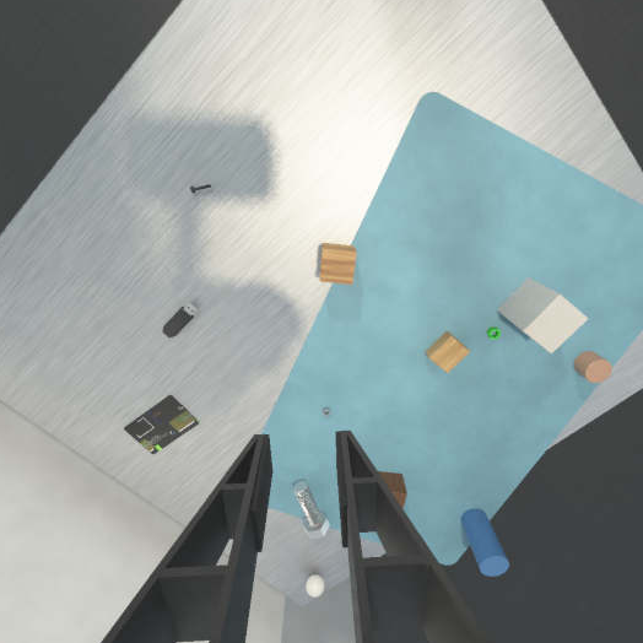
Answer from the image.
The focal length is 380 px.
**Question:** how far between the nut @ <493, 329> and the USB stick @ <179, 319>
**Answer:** Around 14.2 inches

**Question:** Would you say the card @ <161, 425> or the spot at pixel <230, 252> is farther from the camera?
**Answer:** The card @ <161, 425>

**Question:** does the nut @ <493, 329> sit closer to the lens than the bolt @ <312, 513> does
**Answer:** Yes

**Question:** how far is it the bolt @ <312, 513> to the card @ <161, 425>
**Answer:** Around 9.2 inches

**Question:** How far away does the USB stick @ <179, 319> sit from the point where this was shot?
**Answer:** Around 17.3 inches

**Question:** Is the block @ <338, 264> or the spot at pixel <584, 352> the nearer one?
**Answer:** The block @ <338, 264>

